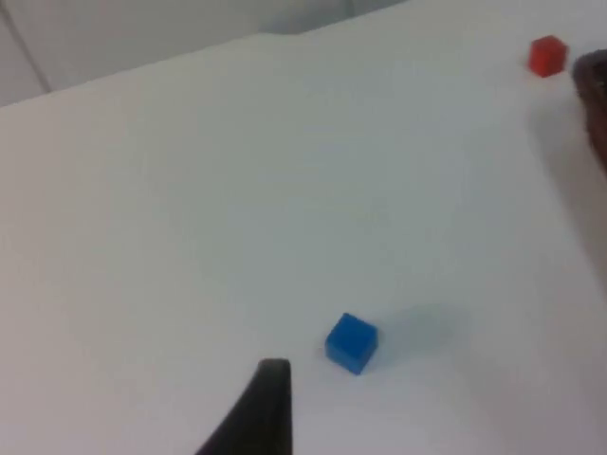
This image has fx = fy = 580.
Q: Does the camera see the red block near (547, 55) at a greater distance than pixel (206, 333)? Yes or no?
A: yes
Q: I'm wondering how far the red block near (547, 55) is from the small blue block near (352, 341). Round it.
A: roughly 16 in
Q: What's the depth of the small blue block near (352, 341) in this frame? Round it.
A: roughly 17 in
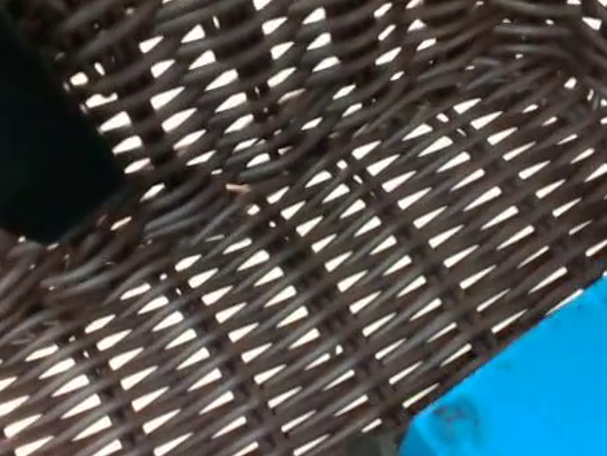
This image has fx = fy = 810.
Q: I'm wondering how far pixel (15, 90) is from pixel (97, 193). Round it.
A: roughly 1 in
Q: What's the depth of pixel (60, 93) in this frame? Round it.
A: roughly 5 in
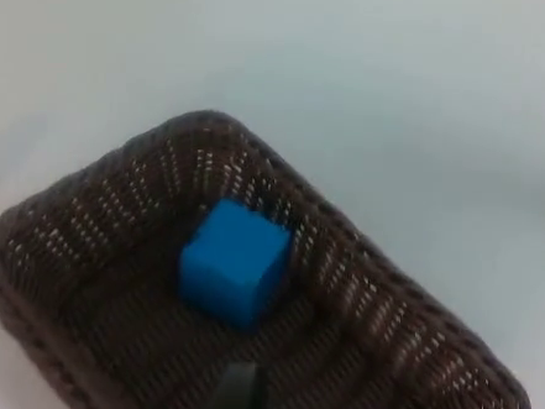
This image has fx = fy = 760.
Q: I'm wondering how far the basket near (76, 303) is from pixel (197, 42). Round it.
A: roughly 10 in
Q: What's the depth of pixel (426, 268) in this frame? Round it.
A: roughly 21 in
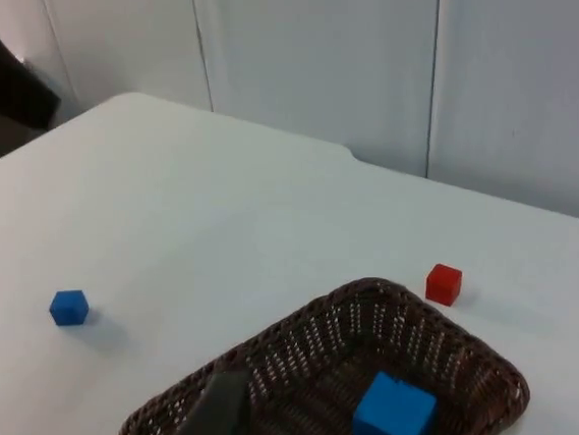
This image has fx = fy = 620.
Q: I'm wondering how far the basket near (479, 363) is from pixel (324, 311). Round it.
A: roughly 6 in
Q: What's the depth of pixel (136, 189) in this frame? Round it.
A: roughly 36 in
